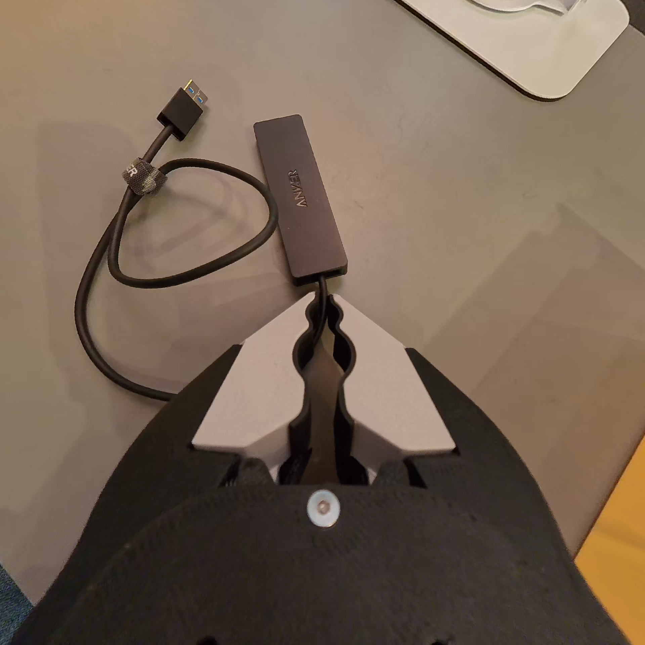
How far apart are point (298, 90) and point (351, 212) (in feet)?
0.33

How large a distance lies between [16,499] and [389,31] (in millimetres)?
369

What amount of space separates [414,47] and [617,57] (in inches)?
7.25

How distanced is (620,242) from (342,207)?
7.63 inches

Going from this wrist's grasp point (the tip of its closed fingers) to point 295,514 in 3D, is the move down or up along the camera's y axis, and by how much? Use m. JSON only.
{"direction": "down", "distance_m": 0.049}

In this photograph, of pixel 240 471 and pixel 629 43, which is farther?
pixel 629 43

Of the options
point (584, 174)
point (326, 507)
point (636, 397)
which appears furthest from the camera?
point (584, 174)

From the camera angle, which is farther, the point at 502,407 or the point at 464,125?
the point at 464,125

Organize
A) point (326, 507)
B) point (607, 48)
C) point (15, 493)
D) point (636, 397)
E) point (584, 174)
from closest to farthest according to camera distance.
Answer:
point (326, 507), point (15, 493), point (636, 397), point (584, 174), point (607, 48)

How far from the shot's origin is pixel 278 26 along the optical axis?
20.1cm

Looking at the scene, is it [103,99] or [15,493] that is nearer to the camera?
[15,493]

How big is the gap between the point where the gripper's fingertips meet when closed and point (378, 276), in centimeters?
3.7

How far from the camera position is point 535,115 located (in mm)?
207

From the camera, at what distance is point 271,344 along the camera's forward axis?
96 millimetres

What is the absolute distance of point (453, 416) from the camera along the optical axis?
7.1 centimetres

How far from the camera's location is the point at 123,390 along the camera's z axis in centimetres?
13.2

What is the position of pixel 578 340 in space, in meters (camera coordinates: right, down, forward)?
(0.156, 0.011, 0.164)

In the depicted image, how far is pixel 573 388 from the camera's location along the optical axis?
15.6 centimetres

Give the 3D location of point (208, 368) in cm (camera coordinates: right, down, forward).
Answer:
(-3.6, 1.5, 8.5)

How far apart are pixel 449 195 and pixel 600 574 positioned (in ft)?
0.69

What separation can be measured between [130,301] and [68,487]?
0.289ft

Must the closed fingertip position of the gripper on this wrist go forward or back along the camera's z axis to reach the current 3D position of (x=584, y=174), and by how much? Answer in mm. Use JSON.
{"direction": "forward", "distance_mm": 45}

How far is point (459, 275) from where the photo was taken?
16.7 centimetres

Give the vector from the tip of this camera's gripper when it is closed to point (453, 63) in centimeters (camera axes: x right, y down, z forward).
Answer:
(10.1, -18.8, 5.9)

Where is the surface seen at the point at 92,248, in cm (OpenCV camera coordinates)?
(-12.5, -4.0, 14.7)

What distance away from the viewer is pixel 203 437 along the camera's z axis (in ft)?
0.21

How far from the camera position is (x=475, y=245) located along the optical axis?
6.84 inches
